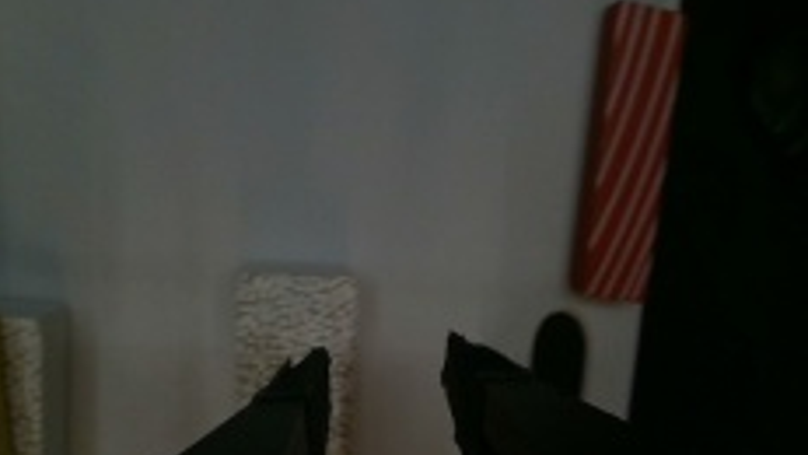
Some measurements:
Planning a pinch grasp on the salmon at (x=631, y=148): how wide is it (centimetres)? Roughly 3.1 cm.
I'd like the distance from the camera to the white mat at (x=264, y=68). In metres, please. Roughly 0.189 m.
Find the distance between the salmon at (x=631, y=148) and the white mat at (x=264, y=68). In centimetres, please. Roughly 13.8 cm.
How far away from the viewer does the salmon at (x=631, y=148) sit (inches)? Roughly 8.1 in.
